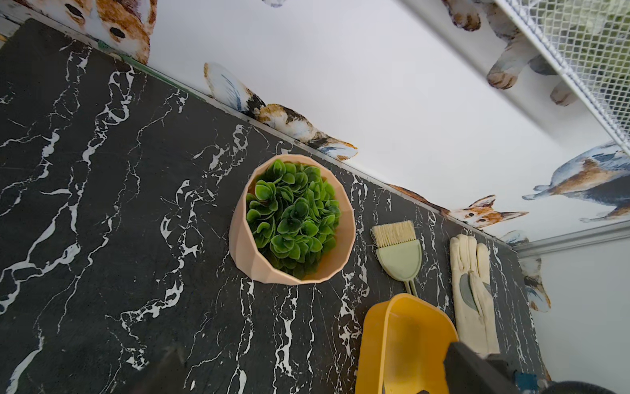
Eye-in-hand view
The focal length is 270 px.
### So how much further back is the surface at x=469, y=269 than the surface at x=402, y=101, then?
17.8 centimetres

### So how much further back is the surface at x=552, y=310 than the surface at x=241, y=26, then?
35.7 centimetres

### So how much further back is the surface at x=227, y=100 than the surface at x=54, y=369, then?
21.1 centimetres

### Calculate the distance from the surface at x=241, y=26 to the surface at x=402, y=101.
24.7 centimetres

